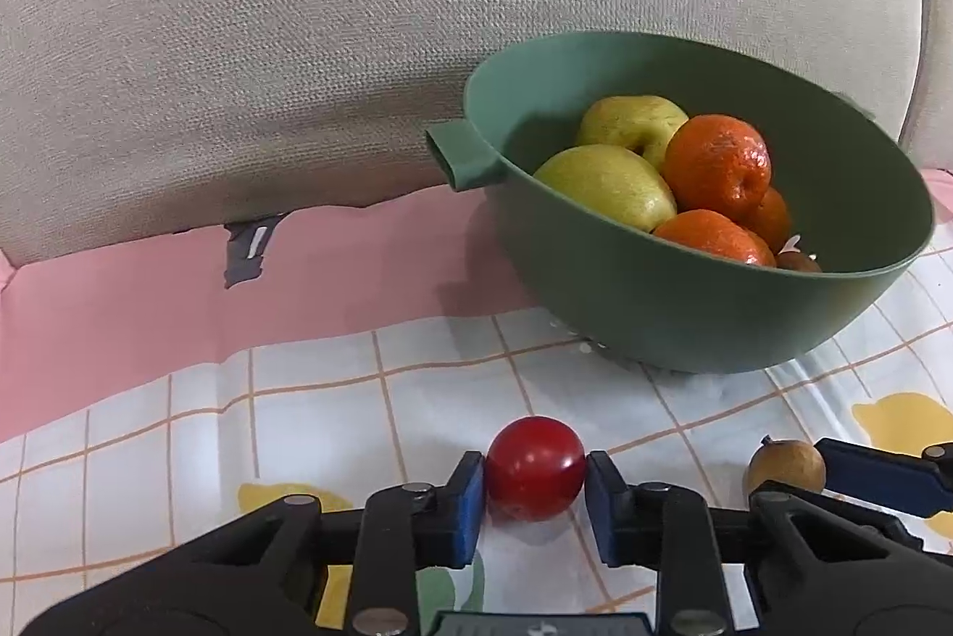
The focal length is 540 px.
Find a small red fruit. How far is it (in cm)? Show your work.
Location: (535, 467)
Edge pixels: (535, 416), (535, 521)
Apparent span = 521 - 416 = 105 px
Real span: about 3.0 cm
Distance = focal length * real span / apparent span = 540 * 3.0 / 105 = 15.4 cm
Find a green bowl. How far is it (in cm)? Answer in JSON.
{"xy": [684, 317], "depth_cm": 15.6}
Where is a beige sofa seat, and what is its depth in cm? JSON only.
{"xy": [322, 34], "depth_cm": 22.5}
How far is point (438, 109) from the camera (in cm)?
27.0
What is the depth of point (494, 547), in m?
0.16
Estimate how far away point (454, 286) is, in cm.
22.1
